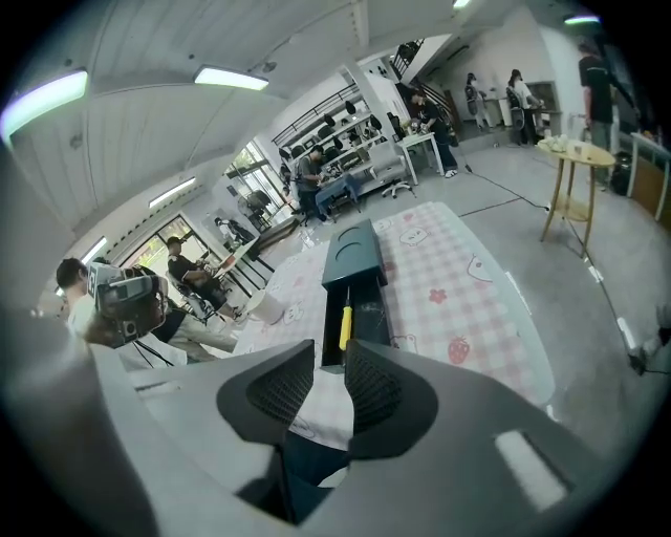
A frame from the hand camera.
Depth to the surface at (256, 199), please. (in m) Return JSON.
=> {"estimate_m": 5.465}
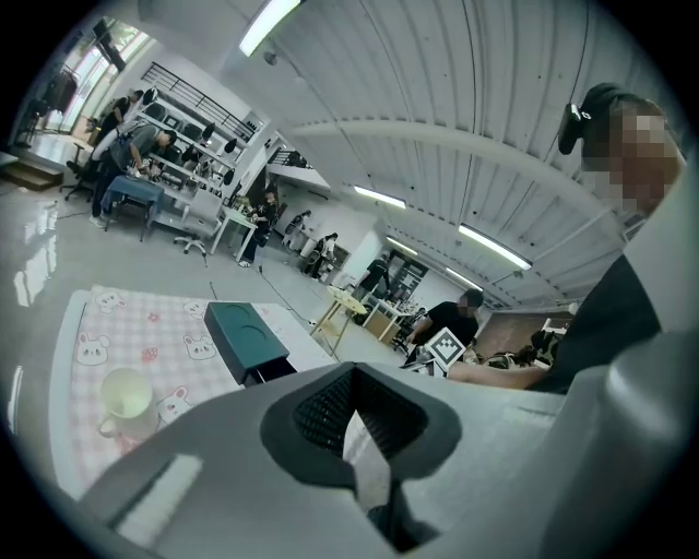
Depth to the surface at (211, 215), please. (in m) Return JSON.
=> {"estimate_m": 1.998}
